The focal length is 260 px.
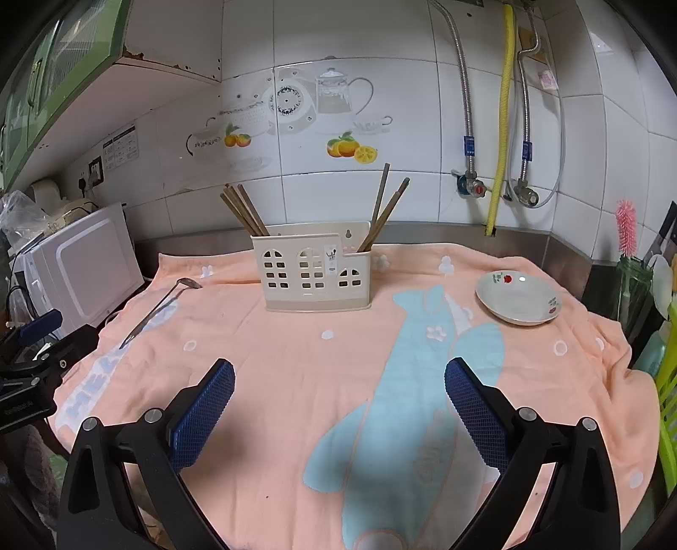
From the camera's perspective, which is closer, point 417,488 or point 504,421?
point 504,421

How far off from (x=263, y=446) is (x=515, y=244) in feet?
2.037

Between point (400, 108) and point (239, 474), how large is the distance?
627 mm

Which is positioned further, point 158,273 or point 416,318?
point 158,273

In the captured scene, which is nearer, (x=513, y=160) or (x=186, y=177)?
(x=513, y=160)

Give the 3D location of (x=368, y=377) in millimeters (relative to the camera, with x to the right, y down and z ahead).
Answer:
(40, 117, 327)

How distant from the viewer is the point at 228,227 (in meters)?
0.574

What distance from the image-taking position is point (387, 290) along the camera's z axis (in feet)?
1.688

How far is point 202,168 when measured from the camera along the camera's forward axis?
50.1 cm

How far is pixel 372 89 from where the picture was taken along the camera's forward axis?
1.308 feet

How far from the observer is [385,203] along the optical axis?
1.700 feet

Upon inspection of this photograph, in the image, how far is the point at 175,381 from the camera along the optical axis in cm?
31.3

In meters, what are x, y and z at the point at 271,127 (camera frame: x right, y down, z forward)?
(-0.136, -0.332, 0.452)

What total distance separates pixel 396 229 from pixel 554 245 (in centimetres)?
40.3

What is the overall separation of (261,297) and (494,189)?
545 mm

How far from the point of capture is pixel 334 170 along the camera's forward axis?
0.494 m

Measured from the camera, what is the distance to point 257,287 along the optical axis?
0.547 metres

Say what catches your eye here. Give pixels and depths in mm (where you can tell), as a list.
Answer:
- white microwave (80,258)
- peach towel (296,360): 360 mm
- metal spoon (189,282): 533 mm
- cream utensil holder (315,273): 427 mm
- small white dish (518,298): 436 mm
